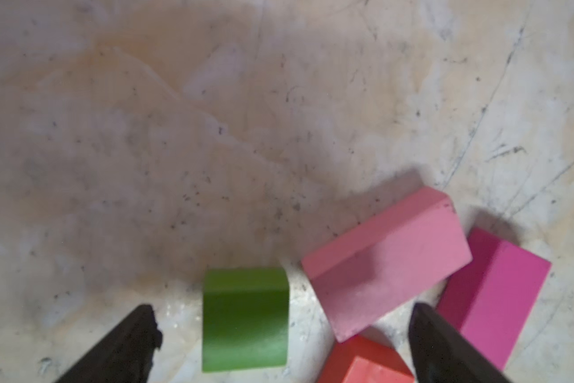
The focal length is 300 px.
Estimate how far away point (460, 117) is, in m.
0.12
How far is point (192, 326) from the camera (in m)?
0.12
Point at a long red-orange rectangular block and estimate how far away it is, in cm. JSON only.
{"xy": [366, 380], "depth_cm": 11.4}
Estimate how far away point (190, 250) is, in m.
0.11
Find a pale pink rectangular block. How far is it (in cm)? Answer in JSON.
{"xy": [405, 250], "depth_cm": 11.0}
